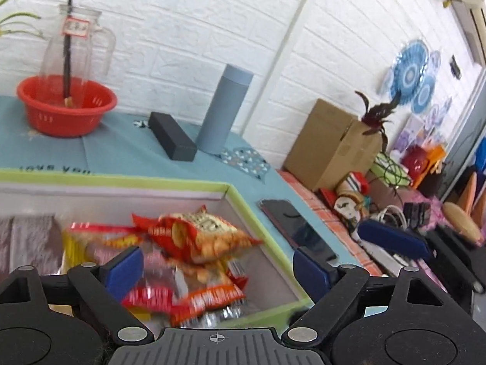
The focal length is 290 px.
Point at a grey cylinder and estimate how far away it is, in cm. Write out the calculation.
Location: (228, 97)
Edges: (205, 152), (240, 68)
Size in pixels = √((240 − 205)² + (152 − 68)²) = 91 px
True size ≈ 18.5 cm
Distance = focal length × true size ÷ size in pixels = 290 × 18.5 ÷ 91 = 59.0 cm
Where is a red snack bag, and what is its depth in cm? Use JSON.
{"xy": [200, 237], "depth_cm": 22.5}
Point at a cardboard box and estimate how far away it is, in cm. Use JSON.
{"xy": [331, 146], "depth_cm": 79.0}
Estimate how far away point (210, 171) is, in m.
0.534
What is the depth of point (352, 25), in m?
0.709
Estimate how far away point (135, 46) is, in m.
0.529
